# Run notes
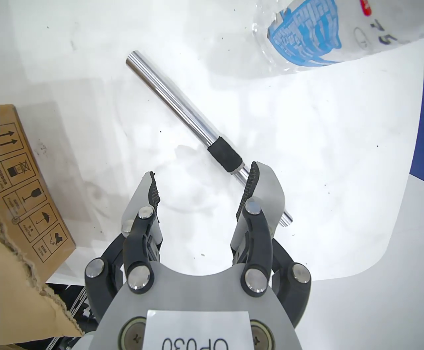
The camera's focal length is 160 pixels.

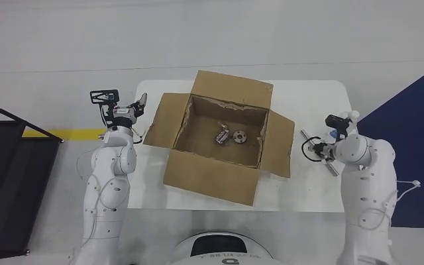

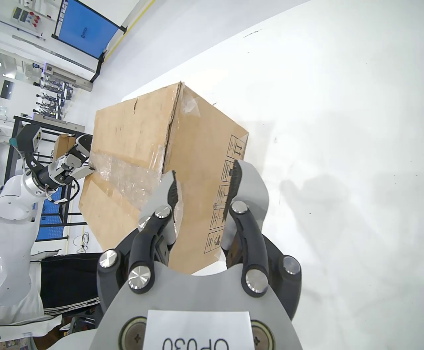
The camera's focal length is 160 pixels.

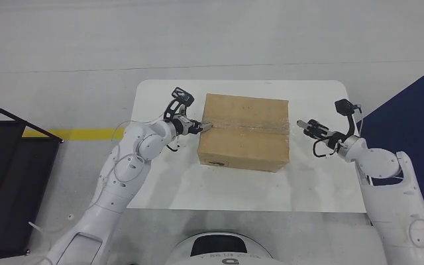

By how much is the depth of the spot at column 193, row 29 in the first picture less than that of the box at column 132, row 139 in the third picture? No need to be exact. 10 centimetres
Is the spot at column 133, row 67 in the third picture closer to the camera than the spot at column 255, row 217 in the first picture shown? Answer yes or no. no
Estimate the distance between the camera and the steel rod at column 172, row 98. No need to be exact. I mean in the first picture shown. 15 centimetres
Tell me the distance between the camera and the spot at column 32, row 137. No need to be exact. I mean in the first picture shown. 19 centimetres
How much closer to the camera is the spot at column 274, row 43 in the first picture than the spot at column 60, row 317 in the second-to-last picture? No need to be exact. 50 centimetres
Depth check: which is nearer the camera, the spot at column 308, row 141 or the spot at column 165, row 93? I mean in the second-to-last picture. the spot at column 165, row 93
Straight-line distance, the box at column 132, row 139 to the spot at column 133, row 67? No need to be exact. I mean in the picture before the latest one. 292 centimetres
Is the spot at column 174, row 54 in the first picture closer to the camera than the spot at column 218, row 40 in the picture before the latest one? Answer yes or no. yes
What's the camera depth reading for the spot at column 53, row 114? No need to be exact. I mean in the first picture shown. 17 centimetres
